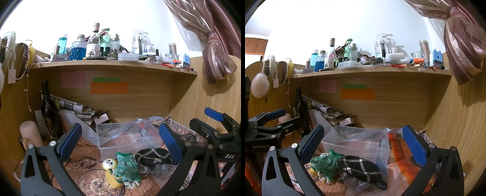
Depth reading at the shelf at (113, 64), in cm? 26.7
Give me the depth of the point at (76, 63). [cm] 24.5
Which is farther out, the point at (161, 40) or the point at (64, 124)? point at (161, 40)
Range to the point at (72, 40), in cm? 40.5
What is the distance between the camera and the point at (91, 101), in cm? 49.1
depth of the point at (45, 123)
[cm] 24.5
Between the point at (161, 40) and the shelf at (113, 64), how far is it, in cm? 47.3
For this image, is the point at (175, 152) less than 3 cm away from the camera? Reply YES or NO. NO
